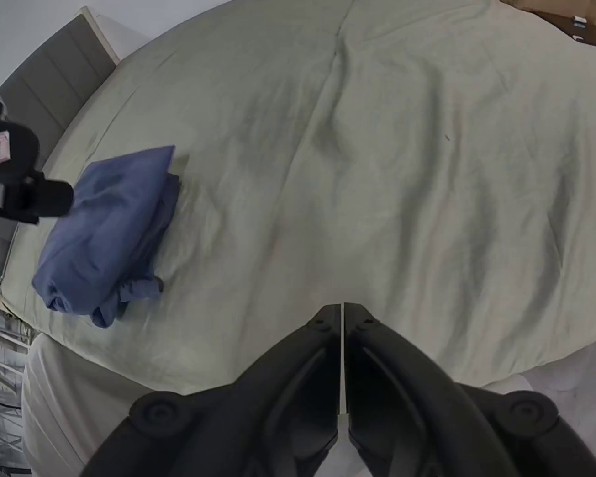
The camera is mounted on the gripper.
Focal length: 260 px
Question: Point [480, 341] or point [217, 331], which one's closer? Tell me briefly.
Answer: The closer one is point [480, 341].

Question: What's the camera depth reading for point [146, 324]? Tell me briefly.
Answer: Its depth is about 206mm.

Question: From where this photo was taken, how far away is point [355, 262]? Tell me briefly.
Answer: Depth: 172mm.

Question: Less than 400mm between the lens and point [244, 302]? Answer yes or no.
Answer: Yes.

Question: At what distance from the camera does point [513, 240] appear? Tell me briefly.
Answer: Close to 137mm.

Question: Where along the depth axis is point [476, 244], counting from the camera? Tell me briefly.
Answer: Estimated at 146mm.

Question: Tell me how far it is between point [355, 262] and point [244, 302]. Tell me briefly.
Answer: Estimated: 84mm.

